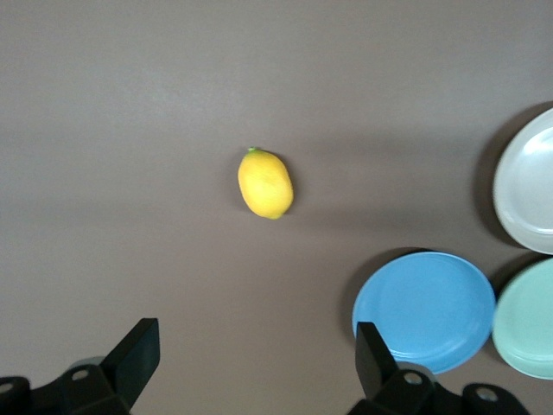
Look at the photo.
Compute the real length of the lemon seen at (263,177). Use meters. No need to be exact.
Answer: Roughly 0.10 m at its longest.
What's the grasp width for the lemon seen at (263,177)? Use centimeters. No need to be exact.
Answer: About 6 cm across.
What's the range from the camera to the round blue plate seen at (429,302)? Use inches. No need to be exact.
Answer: The round blue plate seen at (429,302) sits about 19 in away.
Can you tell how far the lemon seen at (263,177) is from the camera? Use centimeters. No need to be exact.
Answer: I'd say 40 cm.
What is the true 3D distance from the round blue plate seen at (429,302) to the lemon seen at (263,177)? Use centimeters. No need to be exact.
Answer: Somewhere around 30 cm.
